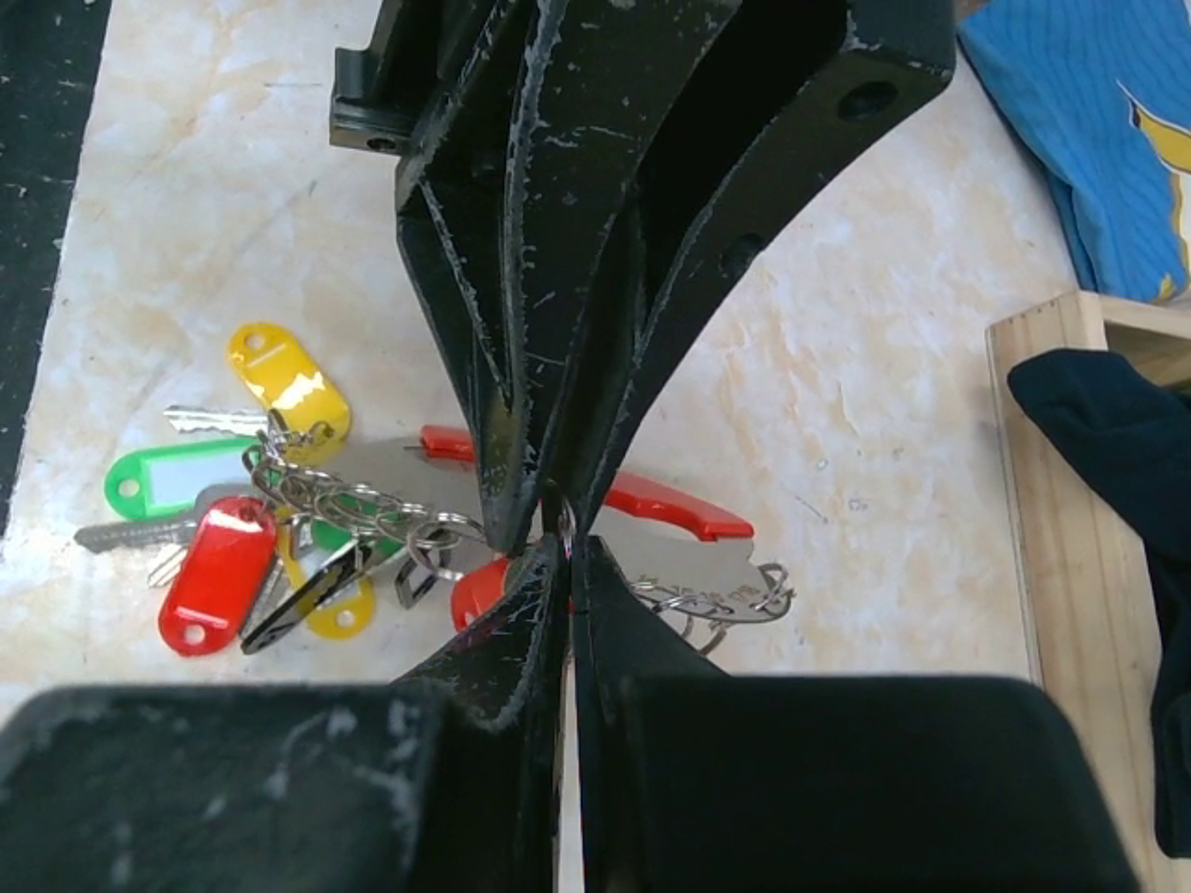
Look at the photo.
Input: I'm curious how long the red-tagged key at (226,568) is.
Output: 5.0 cm
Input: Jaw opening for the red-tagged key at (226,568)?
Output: 2.2 cm
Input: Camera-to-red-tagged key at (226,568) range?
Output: 21.4 cm
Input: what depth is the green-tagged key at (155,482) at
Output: 22.1 cm
